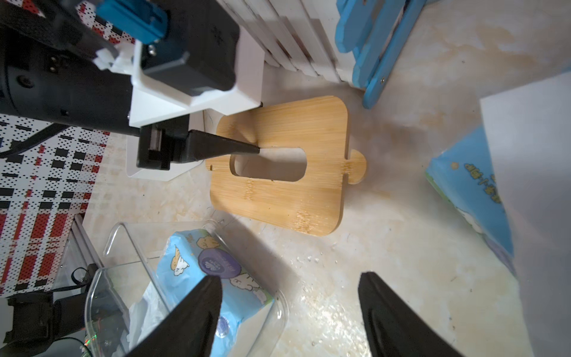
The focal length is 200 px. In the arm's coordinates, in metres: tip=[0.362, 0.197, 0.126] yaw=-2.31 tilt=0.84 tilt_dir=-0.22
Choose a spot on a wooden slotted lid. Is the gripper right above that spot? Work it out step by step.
Wooden slotted lid: at (290, 198)
Where the gripper would land: (347, 258)
Offset right in the image ≈ -0.038 m
Offset up in the image ≈ 0.052 m
Image right, in the arm's axes = (cos(yaw), sin(yaw)) = (cos(-2.31), sin(-2.31)) = (-0.674, -0.739)
Image up, in the arm's axes = (-sin(yaw), cos(yaw)) = (0.739, -0.674)
Move = offset right * image right + offset up * image up = -0.038 * (-0.674, -0.739) + 0.052 * (0.739, -0.674) = (0.064, -0.007) m
Target = tip + move = (0.362, 0.197) + (0.064, -0.007) = (0.426, 0.190) m
Distance to move = sqrt(0.064^2 + (-0.007)^2) = 0.064 m
Lined up (within 0.02 m)? 0.064 >= 0.02, so no
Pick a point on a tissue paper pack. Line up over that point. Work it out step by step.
Tissue paper pack: at (213, 266)
Where the gripper would land: (347, 258)
Offset right in the image ≈ -0.136 m
Offset up in the image ≈ -0.011 m
Image right, in the arm's axes = (cos(yaw), sin(yaw)) = (cos(-2.31), sin(-2.31)) = (-0.674, -0.739)
Image up, in the arm's axes = (-sin(yaw), cos(yaw)) = (0.739, -0.674)
Move = offset right * image right + offset up * image up = -0.136 * (-0.674, -0.739) + (-0.011) * (0.739, -0.674) = (0.084, 0.108) m
Target = tip + move = (0.362, 0.197) + (0.084, 0.108) = (0.446, 0.305) m
Distance to move = sqrt(0.084^2 + 0.108^2) = 0.137 m
Lined up already (within 0.02 m)? 0.137 >= 0.02, so no
